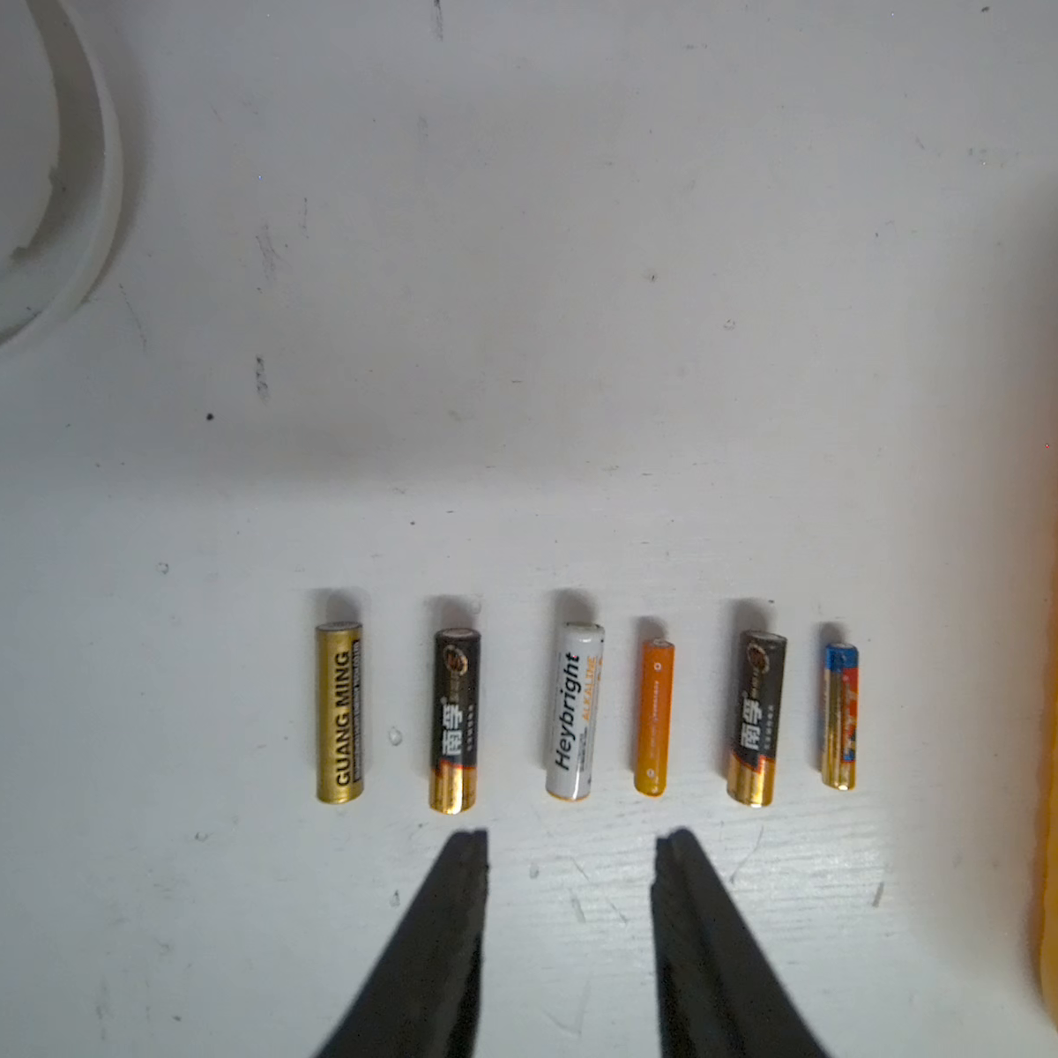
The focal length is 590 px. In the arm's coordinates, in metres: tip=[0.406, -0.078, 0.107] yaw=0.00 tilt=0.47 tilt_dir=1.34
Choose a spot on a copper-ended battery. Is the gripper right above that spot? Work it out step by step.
Copper-ended battery: at (457, 641)
Spot straight below the gripper: (544, 686)
Gap right in the picture ≈ -0.026 m
Gap up in the picture ≈ 0.017 m
Picture right, in the arm's axes = (cos(yaw), sin(yaw)) = (cos(0.00), sin(0.00)) = (1.000, 0.000)
Picture up, in the arm's axes = (-sin(yaw), cos(yaw)) = (0.000, 1.000)
Move = gap right * picture right + gap up * picture up = -0.026 * (1.000, 0.000) + 0.017 * (0.000, 1.000) = (-0.026, 0.017) m
Target = tip + move = (0.406, -0.078) + (-0.026, 0.017) = (0.380, -0.061) m
Length of the move = sqrt((-0.026)^2 + 0.017^2) = 0.031 m
Lined up (within 0.02 m)? 0.031 >= 0.02, so no
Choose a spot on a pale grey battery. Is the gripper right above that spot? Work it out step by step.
Pale grey battery: at (580, 637)
Spot straight below the gripper: (544, 686)
Gap right in the picture ≈ 0.010 m
Gap up in the picture ≈ 0.017 m
Picture right, in the arm's axes = (cos(yaw), sin(yaw)) = (cos(0.00), sin(0.00)) = (1.000, 0.000)
Picture up, in the arm's axes = (-sin(yaw), cos(yaw)) = (0.000, 1.000)
Move = gap right * picture right + gap up * picture up = 0.010 * (1.000, 0.000) + 0.017 * (0.000, 1.000) = (0.010, 0.017) m
Target = tip + move = (0.406, -0.078) + (0.010, 0.017) = (0.416, -0.061) m
Length of the move = sqrt(0.010^2 + 0.017^2) = 0.01972 m
Lined up (within 0.02 m)? 0.01972 < 0.02, so yes
